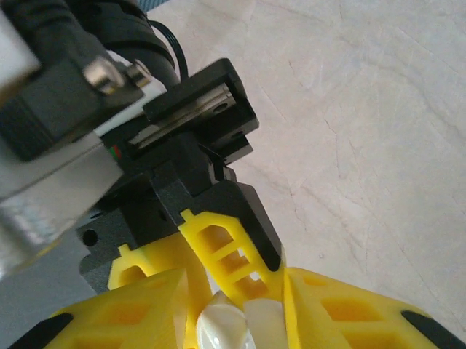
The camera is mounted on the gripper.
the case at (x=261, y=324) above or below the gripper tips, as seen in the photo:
below
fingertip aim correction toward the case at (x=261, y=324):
0.9 cm right, 0.9 cm down
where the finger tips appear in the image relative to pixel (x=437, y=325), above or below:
above
